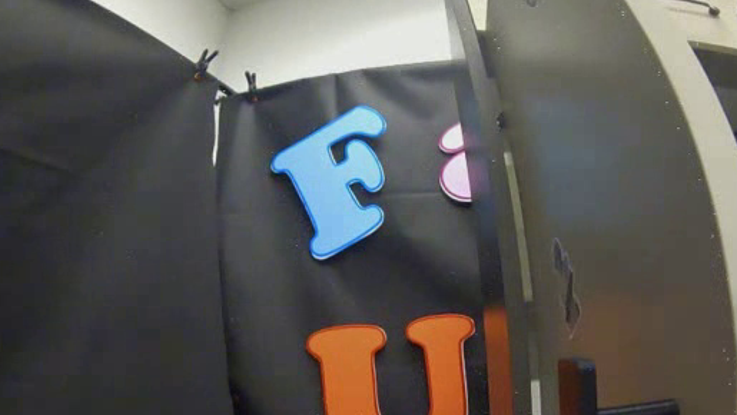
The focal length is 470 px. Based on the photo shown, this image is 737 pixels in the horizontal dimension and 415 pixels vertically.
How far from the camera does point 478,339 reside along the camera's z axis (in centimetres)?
88.8

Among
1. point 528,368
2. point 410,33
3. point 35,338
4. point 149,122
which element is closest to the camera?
point 528,368

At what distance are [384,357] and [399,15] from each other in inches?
56.32

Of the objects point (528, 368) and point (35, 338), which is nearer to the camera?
point (528, 368)

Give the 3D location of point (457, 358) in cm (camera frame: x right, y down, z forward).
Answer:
(18.5, 34.9, 88.1)

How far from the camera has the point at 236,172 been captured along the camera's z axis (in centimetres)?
109.1

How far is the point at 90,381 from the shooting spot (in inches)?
23.06

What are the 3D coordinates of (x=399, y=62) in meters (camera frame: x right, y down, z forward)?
(0.079, -0.458, 1.200)

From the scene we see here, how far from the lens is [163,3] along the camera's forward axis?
1516mm

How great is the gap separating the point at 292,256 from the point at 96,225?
0.456 m

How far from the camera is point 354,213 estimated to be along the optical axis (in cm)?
103.3

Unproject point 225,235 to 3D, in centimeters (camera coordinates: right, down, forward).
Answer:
(-33.0, 6.2, 102.7)

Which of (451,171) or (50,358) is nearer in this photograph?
(50,358)

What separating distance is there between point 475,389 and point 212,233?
70.0 centimetres

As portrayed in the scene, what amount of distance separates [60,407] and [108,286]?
0.244 meters

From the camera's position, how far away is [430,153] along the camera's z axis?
1.058 meters

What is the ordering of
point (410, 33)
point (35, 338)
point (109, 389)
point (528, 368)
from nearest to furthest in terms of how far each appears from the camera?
point (528, 368), point (35, 338), point (109, 389), point (410, 33)

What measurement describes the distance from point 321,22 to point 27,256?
5.006 feet

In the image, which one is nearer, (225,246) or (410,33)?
(225,246)

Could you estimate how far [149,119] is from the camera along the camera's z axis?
2.842ft

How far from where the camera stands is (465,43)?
0.436 meters

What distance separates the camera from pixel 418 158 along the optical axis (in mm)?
1057

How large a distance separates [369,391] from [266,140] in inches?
28.93
